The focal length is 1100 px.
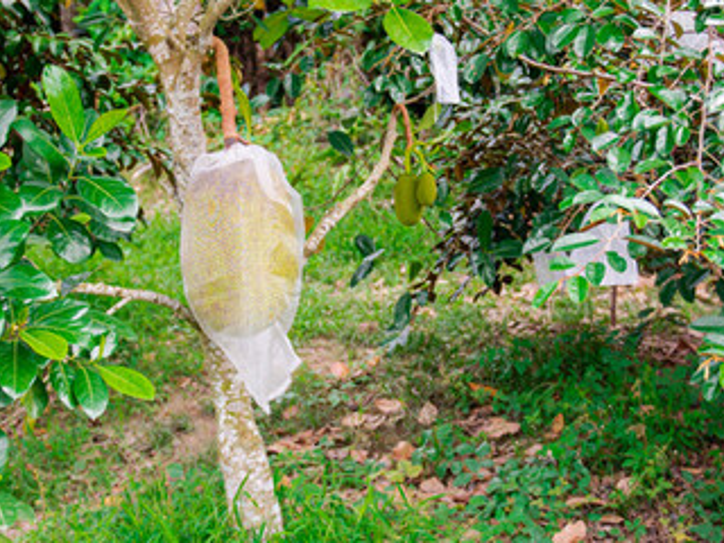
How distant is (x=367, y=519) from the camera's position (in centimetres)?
236

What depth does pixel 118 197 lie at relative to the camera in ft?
5.30

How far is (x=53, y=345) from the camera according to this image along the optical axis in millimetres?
1460

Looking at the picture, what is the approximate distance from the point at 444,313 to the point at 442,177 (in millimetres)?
995

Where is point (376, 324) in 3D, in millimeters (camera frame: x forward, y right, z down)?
(3817, 50, 184)

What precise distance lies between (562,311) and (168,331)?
4.40 ft

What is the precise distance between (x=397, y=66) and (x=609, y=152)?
598 millimetres

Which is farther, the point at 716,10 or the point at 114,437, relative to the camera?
the point at 114,437

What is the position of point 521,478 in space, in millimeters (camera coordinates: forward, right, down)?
(2641, 380, 494)

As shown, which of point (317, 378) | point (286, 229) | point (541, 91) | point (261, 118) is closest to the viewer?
point (286, 229)

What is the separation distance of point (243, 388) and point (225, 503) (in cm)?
31

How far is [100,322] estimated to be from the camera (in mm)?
1609

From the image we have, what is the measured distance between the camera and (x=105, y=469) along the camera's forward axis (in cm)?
284

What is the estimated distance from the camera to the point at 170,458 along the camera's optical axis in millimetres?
2924

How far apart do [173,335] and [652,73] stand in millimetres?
2326

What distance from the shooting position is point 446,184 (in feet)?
9.21

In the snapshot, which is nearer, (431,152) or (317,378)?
(431,152)

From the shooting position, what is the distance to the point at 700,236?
159cm

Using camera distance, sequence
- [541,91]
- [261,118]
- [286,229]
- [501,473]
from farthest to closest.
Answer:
[261,118] > [501,473] > [541,91] > [286,229]

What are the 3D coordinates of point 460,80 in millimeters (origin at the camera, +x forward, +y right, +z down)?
(2430, 216, -420)

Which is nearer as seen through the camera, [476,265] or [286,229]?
[286,229]

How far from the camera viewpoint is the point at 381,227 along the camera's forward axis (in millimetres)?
4851

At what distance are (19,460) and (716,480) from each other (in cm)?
172
